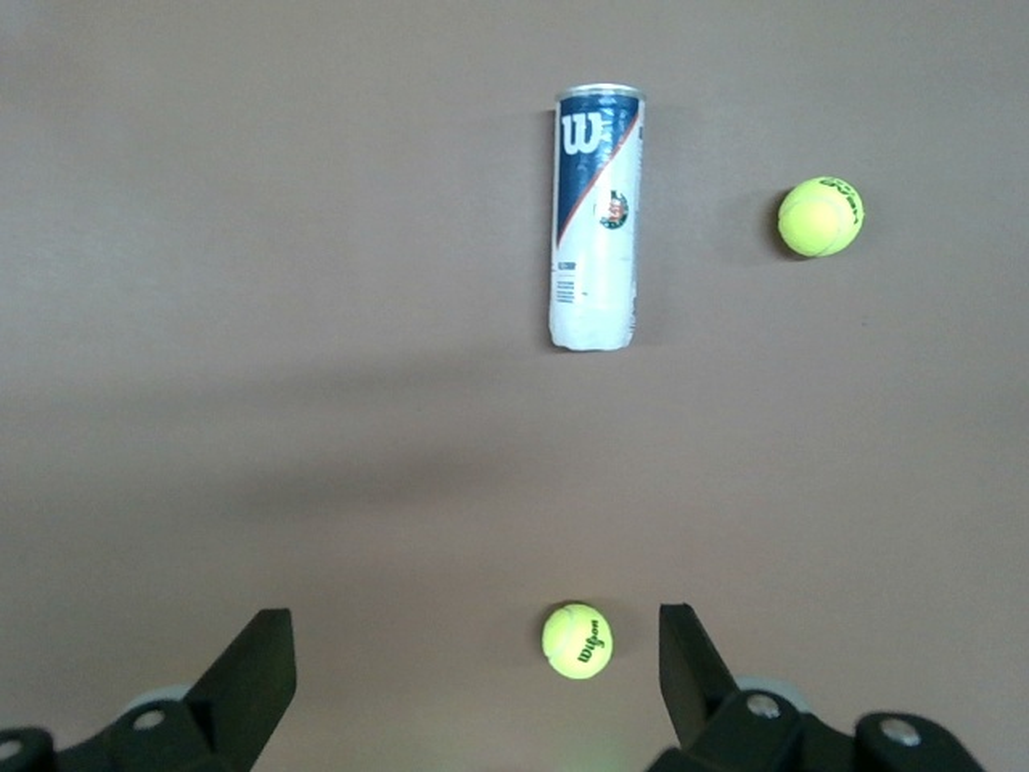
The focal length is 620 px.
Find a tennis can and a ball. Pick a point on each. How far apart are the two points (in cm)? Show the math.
Tennis can: at (598, 119), depth: about 48.7 cm
Ball: at (824, 209), depth: about 51.5 cm
Difference in the image plane: about 20.1 cm
Depth difference = 51.5 - 48.7 = 2.8 cm
Distance = sqrt(difference in the image plane^2 + depth difference^2) = sqrt(20.1^2 + 2.8^2) = 20.3 cm
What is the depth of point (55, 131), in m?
0.556
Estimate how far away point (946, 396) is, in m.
0.603
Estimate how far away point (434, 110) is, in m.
0.554
